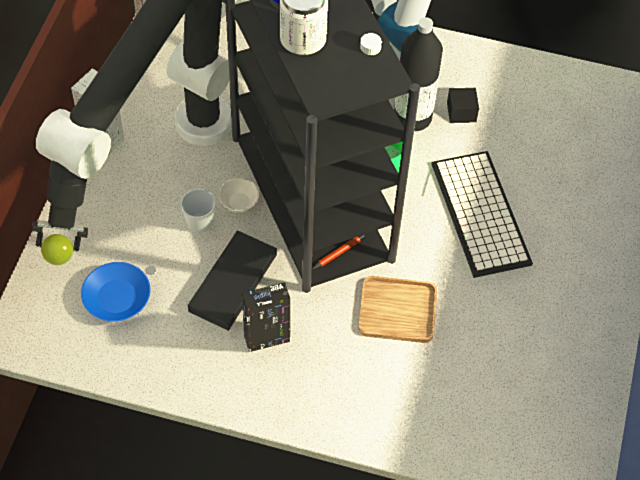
Based on this photo, what's the distance between the bottle seen at (x=421, y=71) and the tray seen at (x=398, y=309)?
A) 1.1 metres B) 0.7 metres C) 0.5 metres D) 1.6 metres
Answer: C
Judging from the image, how far is the plate seen at (x=115, y=291) from the box seen at (x=266, y=316)?
A) 0.5 metres B) 0.4 metres C) 0.2 metres
Answer: B
Give me the range from the camera to the box seen at (x=266, y=316).
A) 1.4 metres B) 4.4 metres C) 2.5 metres
Answer: C
What depth would a depth sensor at the camera report for the plate seen at (x=115, y=291)?
A) 2.7 metres B) 1.8 metres
Answer: A
Is it more than 4 metres from the camera to the point at (x=396, y=41)?
A) No B) Yes
Answer: A
How far into the scene is the point at (x=126, y=304), counting from the camera?
A) 2.7 metres B) 1.3 metres C) 0.7 metres
Answer: A
I need the actual distance from the point at (x=106, y=238) to the point at (x=396, y=41), not the on-screen one.
A) 0.8 metres B) 1.5 metres
Answer: A
